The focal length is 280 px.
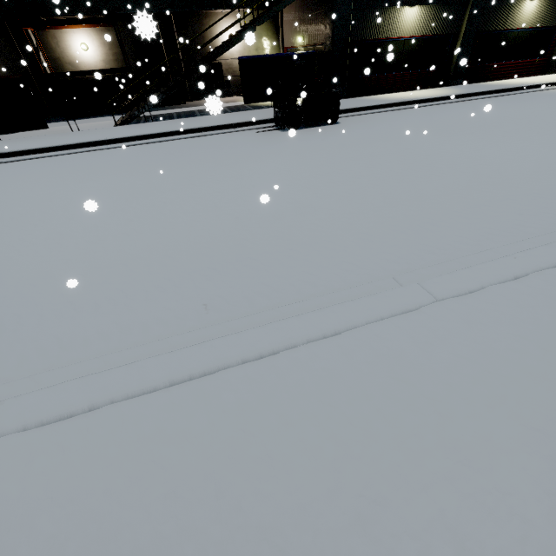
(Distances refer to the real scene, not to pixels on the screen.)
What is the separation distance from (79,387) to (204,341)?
1.10m

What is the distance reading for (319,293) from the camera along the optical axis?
3.61m

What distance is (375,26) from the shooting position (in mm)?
14234

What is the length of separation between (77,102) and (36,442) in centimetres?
2366

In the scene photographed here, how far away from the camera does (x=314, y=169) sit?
733 centimetres

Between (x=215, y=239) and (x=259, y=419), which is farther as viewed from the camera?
(x=215, y=239)

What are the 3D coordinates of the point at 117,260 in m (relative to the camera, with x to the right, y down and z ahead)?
(-2.60, -0.29, 4.51)

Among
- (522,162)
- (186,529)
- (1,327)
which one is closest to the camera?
(186,529)

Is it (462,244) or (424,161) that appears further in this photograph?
(424,161)

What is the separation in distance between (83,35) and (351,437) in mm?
24726

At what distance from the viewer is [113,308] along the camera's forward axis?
11.8ft

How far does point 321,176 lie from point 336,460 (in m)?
6.30

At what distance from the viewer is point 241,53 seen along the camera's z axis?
1950cm

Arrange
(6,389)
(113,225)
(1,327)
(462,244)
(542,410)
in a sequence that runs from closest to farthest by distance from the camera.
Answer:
1. (542,410)
2. (6,389)
3. (1,327)
4. (462,244)
5. (113,225)

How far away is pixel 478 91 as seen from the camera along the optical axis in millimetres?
14383

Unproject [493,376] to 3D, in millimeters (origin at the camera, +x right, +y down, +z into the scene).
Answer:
(1781, 813, 2293)

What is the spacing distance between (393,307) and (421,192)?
4.01 meters

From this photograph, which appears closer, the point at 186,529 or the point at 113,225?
the point at 186,529

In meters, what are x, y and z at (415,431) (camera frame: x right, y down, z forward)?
(1.00, 1.11, 2.01)

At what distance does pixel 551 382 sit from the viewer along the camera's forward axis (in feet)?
7.32

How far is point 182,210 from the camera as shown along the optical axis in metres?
5.85

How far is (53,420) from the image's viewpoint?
2.22 metres

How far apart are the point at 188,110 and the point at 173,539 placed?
1936 cm
